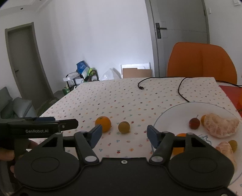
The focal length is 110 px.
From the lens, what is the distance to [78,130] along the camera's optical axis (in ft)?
0.921

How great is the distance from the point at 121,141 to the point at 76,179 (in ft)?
0.655

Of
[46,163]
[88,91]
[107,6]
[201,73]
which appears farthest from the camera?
[107,6]

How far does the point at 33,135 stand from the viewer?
0.376 ft

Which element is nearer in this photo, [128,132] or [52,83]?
[128,132]

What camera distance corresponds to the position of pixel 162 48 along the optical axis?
1434mm

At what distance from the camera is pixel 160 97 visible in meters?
0.353

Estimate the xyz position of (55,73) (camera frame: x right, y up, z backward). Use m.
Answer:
(-1.639, 0.631, -2.261)

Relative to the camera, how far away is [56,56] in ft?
6.591

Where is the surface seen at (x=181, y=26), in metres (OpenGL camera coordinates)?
(0.794, 1.023, -1.162)

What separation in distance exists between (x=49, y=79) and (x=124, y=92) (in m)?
2.602

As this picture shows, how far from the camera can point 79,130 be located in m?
0.282

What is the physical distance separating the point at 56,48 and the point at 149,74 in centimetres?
197.0

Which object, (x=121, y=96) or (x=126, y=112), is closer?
(x=126, y=112)

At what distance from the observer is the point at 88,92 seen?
19.48 inches

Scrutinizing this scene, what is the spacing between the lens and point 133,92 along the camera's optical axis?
0.413m

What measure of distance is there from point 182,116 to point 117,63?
1691 mm
